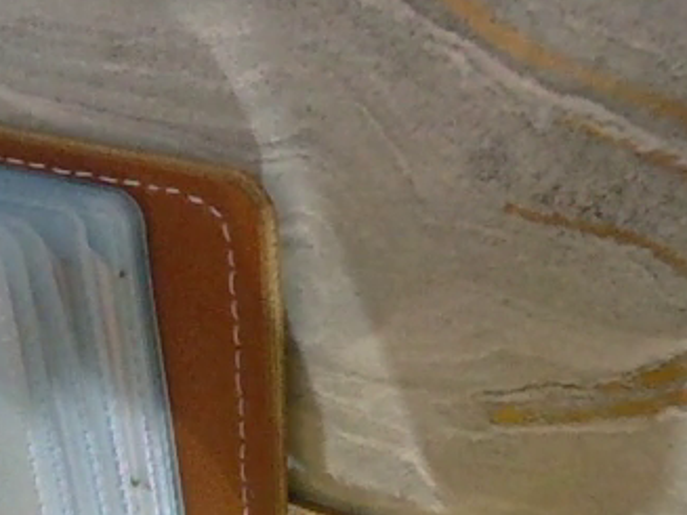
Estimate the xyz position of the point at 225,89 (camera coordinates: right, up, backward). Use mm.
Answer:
(-11, 16, -80)

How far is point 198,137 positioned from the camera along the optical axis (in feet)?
0.28

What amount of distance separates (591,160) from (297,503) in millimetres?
55

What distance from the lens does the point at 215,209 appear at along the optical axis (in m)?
0.08

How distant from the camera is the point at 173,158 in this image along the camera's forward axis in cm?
8.5

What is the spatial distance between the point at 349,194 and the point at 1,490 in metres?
0.05

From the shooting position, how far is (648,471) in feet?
0.25

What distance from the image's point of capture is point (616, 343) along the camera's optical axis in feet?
0.24

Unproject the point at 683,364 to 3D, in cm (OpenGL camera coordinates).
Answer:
(3.1, -1.0, -7.1)

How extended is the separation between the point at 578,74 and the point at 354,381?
40mm

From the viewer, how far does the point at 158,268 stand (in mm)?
85

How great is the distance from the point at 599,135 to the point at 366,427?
0.04m

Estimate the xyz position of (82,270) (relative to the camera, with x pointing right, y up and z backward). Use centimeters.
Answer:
(-2.6, -0.1, -8.4)

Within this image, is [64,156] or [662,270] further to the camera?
[64,156]

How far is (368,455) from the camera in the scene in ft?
0.30

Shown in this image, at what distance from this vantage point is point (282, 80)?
77mm

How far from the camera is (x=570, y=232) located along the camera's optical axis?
7.1cm

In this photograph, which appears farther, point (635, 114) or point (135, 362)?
point (135, 362)

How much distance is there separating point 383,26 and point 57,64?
3.6cm

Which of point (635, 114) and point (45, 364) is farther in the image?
point (45, 364)

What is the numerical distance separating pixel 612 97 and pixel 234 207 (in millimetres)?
37
